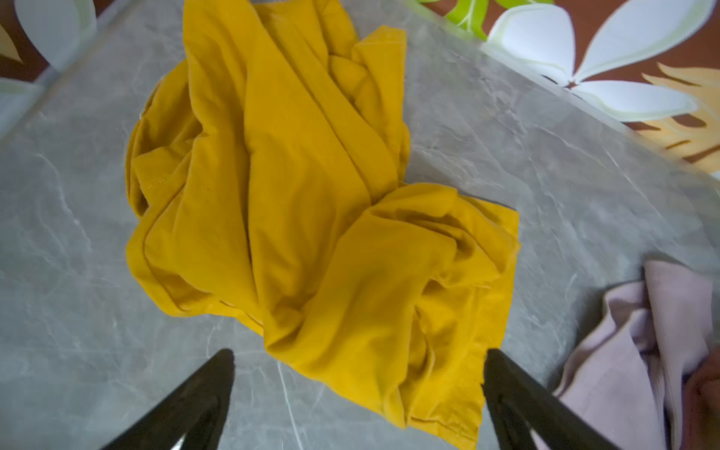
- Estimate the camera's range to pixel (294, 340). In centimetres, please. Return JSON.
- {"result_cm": 14}
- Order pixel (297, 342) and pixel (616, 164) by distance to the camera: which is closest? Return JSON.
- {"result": "pixel (297, 342)"}
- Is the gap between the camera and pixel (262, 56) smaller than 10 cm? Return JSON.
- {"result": false}
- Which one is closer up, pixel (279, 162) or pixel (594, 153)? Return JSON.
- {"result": "pixel (279, 162)"}
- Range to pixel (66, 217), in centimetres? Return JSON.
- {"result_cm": 19}
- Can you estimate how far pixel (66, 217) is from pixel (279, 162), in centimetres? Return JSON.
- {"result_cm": 16}
